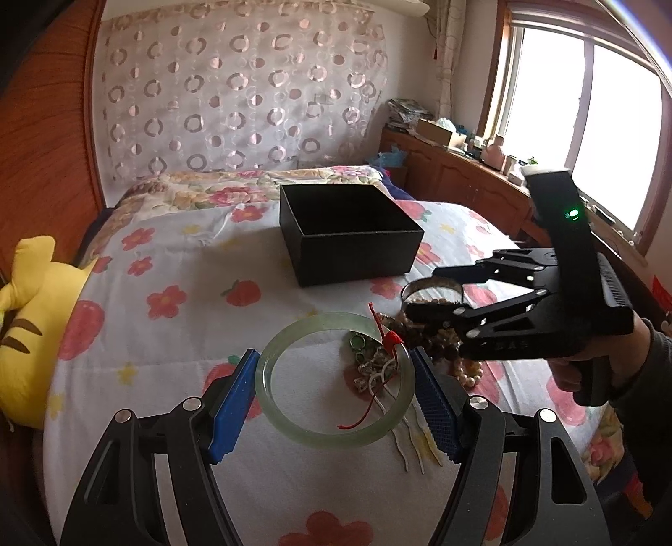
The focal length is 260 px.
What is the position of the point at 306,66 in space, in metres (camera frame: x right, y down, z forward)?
(-0.217, -1.648, 1.418)

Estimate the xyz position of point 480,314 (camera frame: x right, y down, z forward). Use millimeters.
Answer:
(91, 18, 145)

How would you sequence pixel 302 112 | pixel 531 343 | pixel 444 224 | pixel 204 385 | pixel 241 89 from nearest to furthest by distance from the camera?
pixel 531 343, pixel 204 385, pixel 444 224, pixel 241 89, pixel 302 112

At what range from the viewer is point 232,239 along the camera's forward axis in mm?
292

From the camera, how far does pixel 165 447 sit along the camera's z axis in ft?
0.174

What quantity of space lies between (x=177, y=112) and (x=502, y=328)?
83.94 inches

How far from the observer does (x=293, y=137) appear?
5.941ft

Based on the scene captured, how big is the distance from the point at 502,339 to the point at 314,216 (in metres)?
0.262

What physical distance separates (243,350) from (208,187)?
112.6cm

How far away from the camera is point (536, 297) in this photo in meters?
0.132

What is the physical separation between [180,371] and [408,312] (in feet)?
0.589

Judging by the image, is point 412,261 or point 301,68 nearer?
point 412,261

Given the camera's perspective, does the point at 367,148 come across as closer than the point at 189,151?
No

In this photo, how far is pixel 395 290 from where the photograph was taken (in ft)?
0.856

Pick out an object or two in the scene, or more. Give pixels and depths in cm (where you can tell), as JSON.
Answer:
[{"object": "pale green jade bangle", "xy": [331, 378]}, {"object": "bed", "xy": [176, 251], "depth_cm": 26.4}, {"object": "silver cuff", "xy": [432, 289]}, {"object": "wooden headboard", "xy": [45, 139]}]

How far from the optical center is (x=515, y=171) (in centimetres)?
118.7

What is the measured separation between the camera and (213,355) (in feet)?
0.583

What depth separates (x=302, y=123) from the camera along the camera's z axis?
174.9 centimetres
